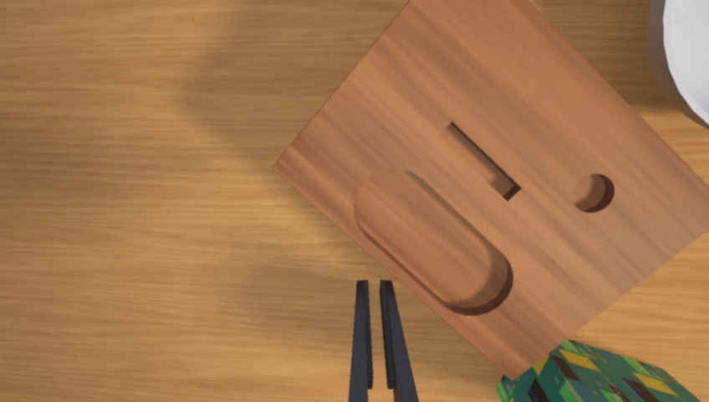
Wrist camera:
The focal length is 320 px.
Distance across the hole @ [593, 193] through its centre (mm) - 17 millimeters
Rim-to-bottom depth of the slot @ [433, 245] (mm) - 7 millimeters
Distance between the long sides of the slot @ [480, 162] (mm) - 8 millimeters
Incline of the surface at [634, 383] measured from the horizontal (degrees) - 90 deg
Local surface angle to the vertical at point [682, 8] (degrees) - 87 deg
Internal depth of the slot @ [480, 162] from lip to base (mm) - 8 millimeters
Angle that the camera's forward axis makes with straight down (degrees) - 13 deg
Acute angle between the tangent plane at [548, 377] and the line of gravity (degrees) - 0 deg
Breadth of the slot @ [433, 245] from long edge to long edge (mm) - 38 millimeters
